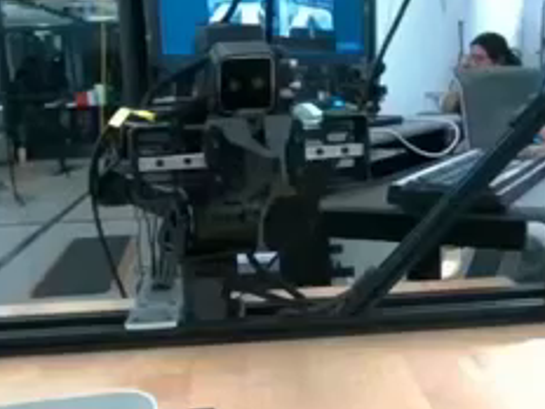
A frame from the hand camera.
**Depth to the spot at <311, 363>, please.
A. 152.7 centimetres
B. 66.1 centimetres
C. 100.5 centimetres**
B. 66.1 centimetres

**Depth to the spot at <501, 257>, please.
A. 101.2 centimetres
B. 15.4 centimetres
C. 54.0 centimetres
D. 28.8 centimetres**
A. 101.2 centimetres

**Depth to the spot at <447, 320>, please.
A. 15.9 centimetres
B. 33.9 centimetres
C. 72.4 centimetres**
C. 72.4 centimetres

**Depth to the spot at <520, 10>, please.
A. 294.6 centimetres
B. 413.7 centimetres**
B. 413.7 centimetres

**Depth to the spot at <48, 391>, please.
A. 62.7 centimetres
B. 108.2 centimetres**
A. 62.7 centimetres

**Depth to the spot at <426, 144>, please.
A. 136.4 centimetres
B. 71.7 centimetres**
A. 136.4 centimetres

